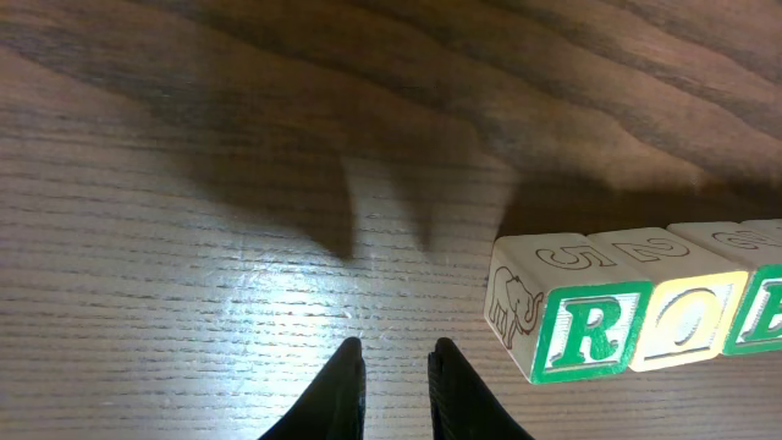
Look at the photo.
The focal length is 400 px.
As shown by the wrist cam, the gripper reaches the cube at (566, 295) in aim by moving up.
